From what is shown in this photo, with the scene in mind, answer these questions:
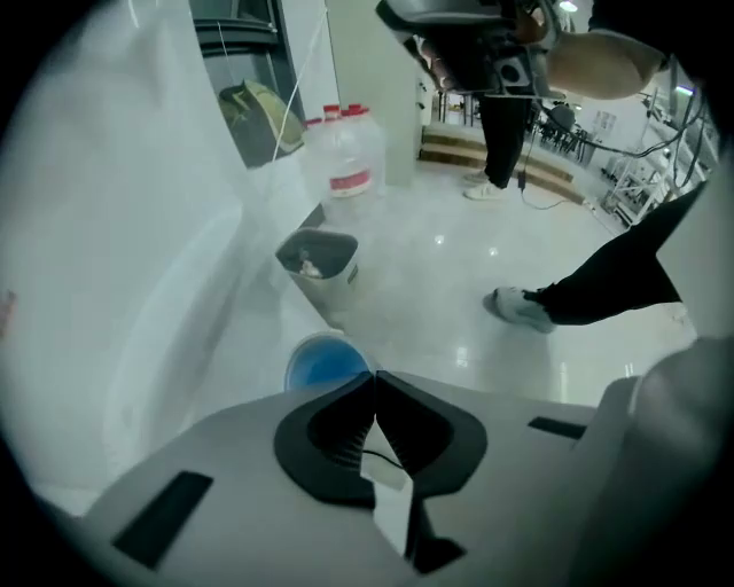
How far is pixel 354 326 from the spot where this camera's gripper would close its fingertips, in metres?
0.450

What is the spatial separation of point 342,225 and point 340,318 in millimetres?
485

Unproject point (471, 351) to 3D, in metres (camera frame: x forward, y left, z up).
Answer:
(0.462, -0.311, -0.184)

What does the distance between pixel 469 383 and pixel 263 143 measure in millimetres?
1015

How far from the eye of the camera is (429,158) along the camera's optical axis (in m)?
1.241

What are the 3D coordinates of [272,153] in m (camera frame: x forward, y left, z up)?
(0.476, 0.345, 0.495)

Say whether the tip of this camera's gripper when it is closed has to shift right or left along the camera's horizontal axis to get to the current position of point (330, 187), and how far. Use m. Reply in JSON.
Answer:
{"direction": "left", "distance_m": 0.167}

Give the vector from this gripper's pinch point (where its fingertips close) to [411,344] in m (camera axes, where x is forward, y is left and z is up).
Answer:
(0.390, -0.120, -0.109)

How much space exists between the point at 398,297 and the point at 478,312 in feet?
0.918

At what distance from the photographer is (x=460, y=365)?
17.58 inches

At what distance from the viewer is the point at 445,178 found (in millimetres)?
1044

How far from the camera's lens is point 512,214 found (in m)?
0.777

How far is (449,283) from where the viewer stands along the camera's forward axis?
59.3cm

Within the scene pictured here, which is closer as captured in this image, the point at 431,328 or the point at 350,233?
the point at 431,328

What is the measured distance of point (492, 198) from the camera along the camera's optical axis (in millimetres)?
849

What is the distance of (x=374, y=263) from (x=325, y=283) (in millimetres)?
291

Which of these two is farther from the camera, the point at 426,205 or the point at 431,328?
the point at 426,205

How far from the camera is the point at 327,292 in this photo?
47.5cm

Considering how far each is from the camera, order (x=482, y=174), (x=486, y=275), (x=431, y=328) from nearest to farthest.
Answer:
(x=431, y=328) → (x=486, y=275) → (x=482, y=174)

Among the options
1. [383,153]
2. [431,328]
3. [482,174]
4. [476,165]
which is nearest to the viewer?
[431,328]

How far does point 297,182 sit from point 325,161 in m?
0.148

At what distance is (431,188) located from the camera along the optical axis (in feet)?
3.176

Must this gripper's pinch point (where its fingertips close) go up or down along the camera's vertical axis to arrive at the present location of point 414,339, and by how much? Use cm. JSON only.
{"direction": "down", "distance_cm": 9.7}

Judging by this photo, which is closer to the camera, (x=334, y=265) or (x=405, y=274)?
(x=334, y=265)

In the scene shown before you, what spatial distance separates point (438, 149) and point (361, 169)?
113.4cm

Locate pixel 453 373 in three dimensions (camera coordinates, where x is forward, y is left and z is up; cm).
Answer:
(43.8, -24.2, -23.6)

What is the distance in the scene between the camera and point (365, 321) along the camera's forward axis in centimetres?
55.8
